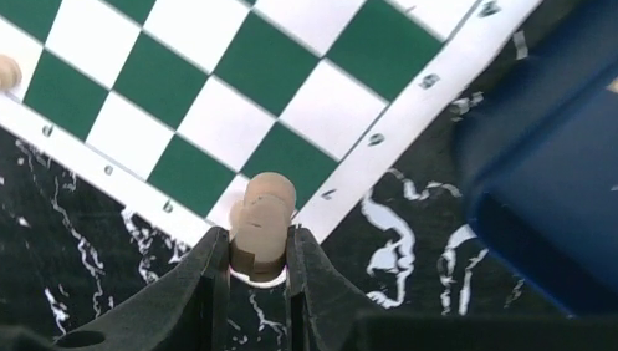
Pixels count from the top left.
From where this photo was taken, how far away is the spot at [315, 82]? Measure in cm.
24.2 centimetres
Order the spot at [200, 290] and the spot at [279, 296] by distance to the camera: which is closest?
the spot at [200, 290]
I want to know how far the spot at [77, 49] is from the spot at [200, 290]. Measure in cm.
19.5 centimetres
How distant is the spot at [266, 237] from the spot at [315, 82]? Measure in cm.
11.0 centimetres
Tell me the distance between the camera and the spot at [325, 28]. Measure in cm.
22.9 centimetres
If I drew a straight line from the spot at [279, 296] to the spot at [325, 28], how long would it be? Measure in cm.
15.8 centimetres
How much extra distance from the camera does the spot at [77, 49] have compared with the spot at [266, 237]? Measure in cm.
10.0 centimetres
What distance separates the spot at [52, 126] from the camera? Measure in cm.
27.3 centimetres
